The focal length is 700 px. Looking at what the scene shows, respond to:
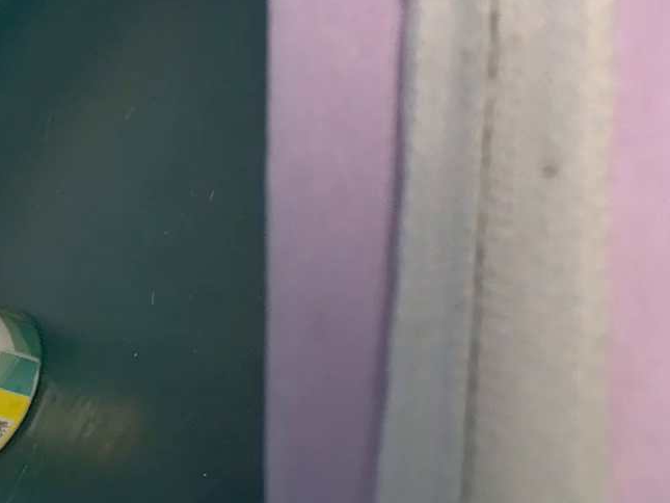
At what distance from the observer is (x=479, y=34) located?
0.06 metres

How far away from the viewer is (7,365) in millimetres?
354

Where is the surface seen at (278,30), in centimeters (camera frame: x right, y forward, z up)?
(-0.5, 7.1, 2.1)

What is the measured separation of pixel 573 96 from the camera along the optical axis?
5.6 centimetres

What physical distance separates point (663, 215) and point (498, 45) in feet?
0.07

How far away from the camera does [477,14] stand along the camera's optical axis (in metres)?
0.06

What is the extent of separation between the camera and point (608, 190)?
0.187 feet

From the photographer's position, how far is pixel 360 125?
6.5 centimetres

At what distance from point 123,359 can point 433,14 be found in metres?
0.32

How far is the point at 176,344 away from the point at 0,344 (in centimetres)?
7.5

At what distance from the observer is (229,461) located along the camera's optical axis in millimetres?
310

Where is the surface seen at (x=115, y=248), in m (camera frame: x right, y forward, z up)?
(-0.103, 0.379, 0.003)

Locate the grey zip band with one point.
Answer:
(504, 161)

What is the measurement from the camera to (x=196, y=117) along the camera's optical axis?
38.6 cm
